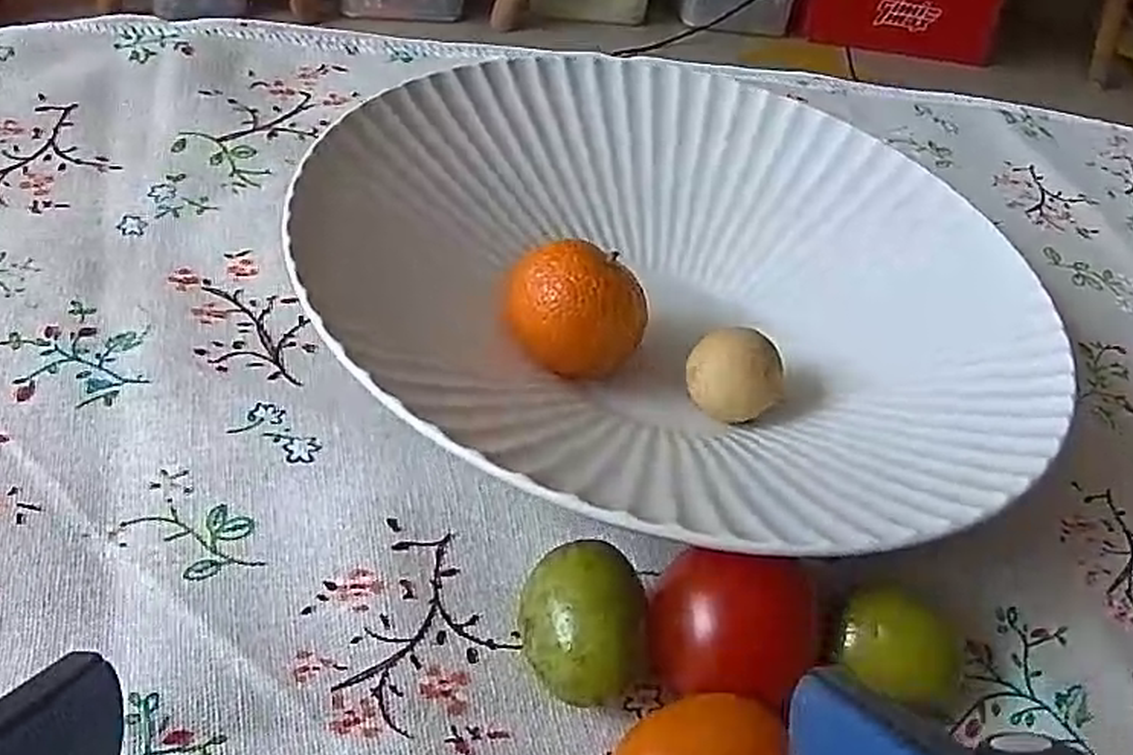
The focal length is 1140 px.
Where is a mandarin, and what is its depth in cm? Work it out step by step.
Pixel: (577, 308)
Edge pixels: (520, 257), (624, 362)
Size in the image = √((624 − 520)² + (362 − 257)²) = 148 px
Physical size ≈ 3.6 cm
Distance = focal length × physical size ÷ size in the image = 1140 × 3.6 ÷ 148 = 27.7 cm
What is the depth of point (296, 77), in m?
0.393
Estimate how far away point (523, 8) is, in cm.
123.4
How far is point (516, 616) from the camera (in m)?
0.238
